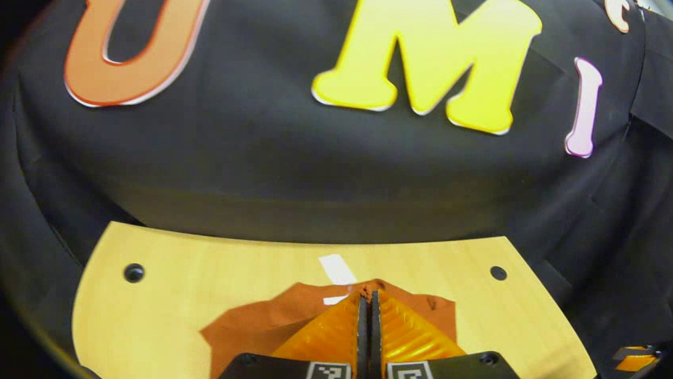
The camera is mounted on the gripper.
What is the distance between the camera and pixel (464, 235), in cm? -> about 58.4 cm
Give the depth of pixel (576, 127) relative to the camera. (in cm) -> about 37.8 cm
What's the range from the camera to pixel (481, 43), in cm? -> about 27.9 cm
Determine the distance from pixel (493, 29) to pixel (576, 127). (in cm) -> about 36.1 cm
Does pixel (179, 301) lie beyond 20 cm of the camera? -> yep
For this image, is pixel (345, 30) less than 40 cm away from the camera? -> yep
